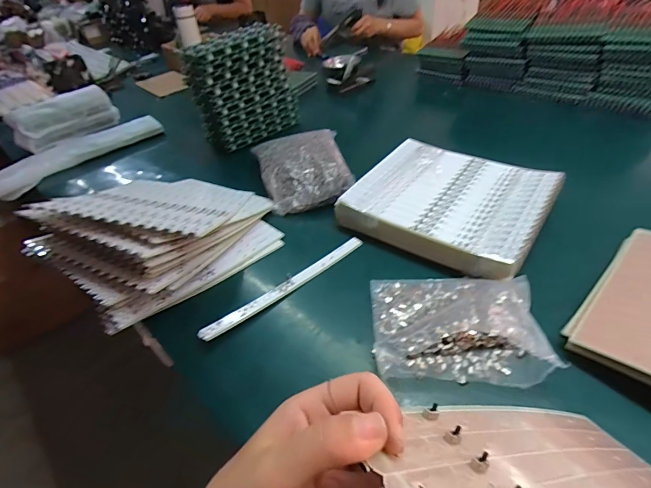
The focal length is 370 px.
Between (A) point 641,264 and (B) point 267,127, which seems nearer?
(A) point 641,264

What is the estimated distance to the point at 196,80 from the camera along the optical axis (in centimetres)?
82.9

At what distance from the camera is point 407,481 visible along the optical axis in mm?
150

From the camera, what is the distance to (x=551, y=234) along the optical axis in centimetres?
115.4

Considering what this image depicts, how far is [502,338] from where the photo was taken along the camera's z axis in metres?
0.45

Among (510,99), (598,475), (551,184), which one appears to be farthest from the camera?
(510,99)

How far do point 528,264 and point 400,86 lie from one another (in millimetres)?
712

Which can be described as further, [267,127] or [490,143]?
[490,143]

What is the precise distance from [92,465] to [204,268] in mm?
966

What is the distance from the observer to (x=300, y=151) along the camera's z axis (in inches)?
28.58

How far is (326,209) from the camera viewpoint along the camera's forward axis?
0.71 m

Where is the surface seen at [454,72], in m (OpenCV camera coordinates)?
(0.394, -0.522, 1.116)

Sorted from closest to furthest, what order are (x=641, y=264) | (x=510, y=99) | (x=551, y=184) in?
(x=641, y=264) < (x=551, y=184) < (x=510, y=99)

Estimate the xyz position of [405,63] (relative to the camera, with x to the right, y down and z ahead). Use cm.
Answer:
(26.7, -60.5, 122.5)

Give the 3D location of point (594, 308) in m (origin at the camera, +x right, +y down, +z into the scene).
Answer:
(0.332, 0.080, 0.452)

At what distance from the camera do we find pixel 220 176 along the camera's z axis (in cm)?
96.2

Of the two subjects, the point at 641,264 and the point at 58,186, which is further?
the point at 58,186

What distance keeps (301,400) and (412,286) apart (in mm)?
359

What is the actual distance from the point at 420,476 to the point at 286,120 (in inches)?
37.19

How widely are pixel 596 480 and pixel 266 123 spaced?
35.94 inches

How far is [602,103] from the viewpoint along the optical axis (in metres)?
0.92

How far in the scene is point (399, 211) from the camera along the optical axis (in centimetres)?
59.1

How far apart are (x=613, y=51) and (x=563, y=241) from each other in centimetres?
53.6
